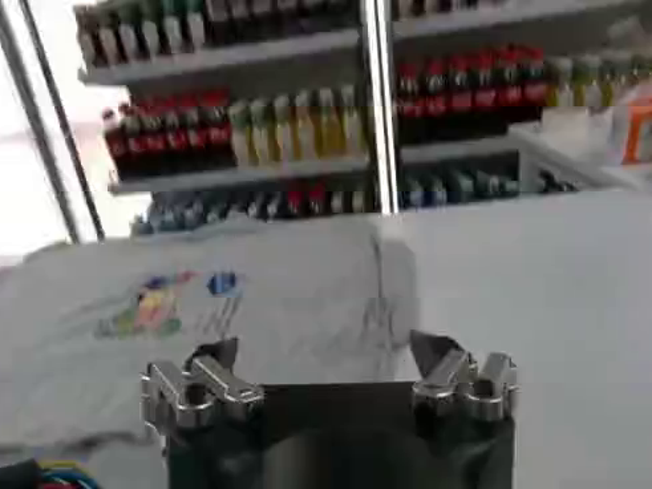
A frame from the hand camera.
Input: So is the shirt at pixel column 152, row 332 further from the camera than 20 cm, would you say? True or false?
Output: true
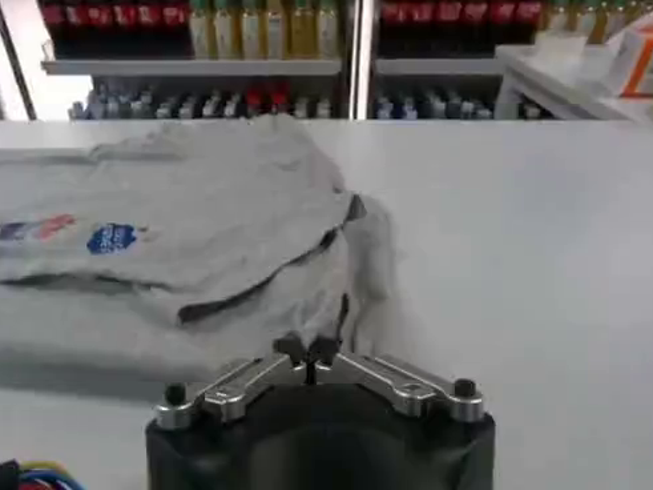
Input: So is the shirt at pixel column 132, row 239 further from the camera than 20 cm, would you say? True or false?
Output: true
